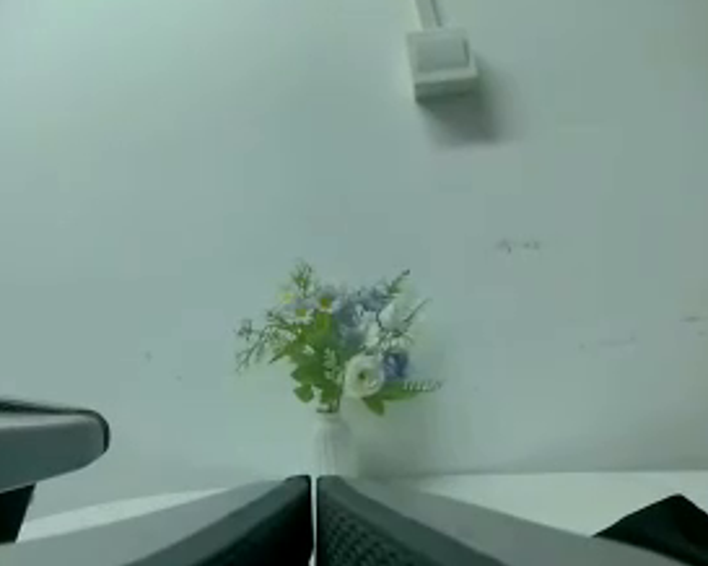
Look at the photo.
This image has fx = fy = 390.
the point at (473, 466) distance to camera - 21.3 inches
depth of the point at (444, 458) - 21.5 inches
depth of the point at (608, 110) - 20.1 inches
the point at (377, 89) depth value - 21.5 inches
